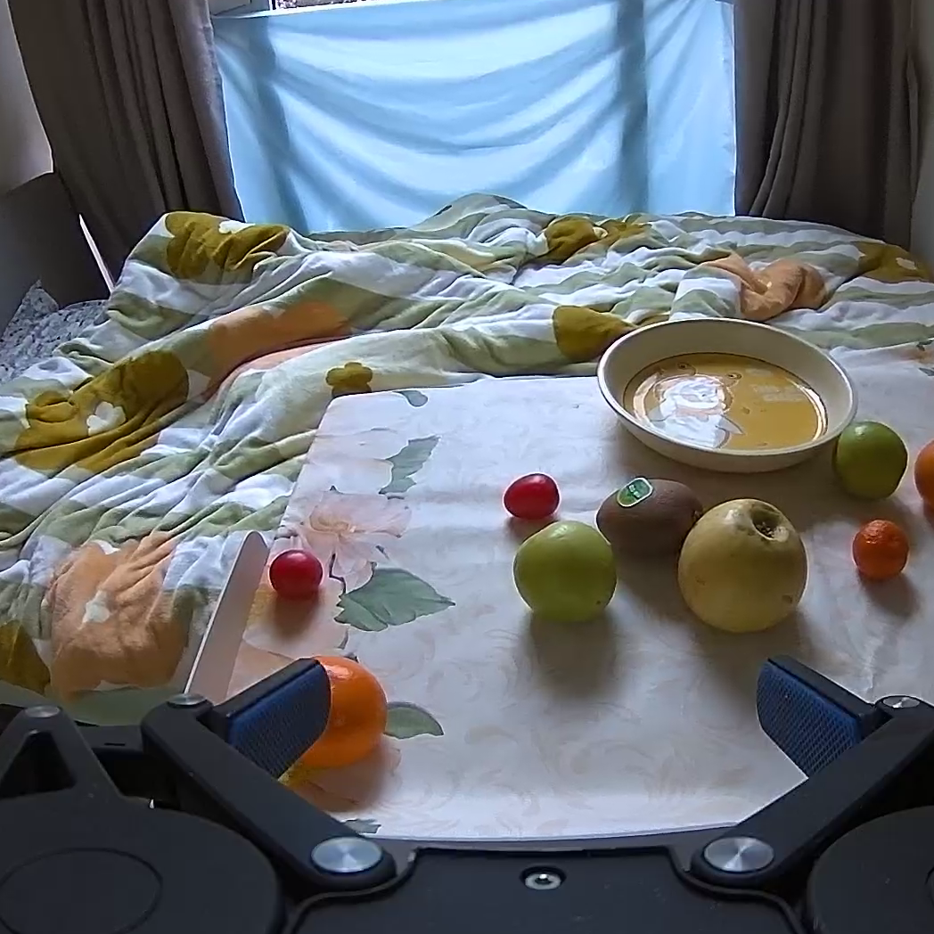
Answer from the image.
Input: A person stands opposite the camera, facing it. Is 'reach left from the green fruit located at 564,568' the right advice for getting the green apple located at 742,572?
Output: Yes
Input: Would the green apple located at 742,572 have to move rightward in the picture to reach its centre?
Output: No
